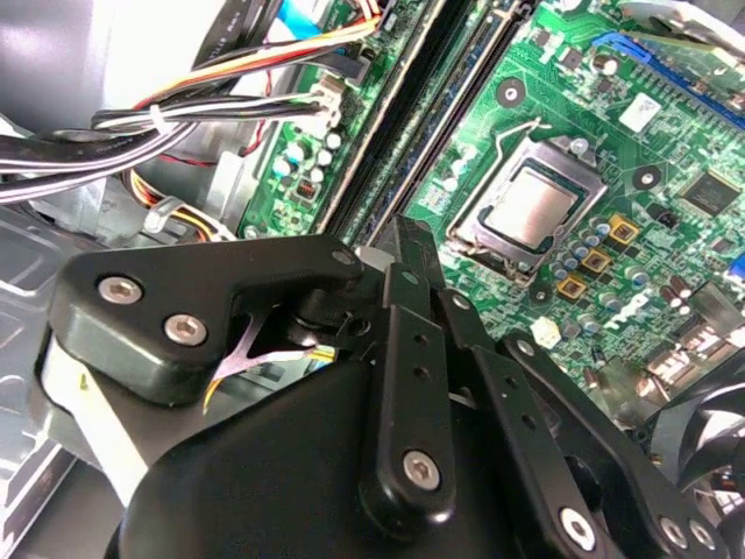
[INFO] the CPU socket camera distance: 21.0 cm
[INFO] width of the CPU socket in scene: 6.8 cm
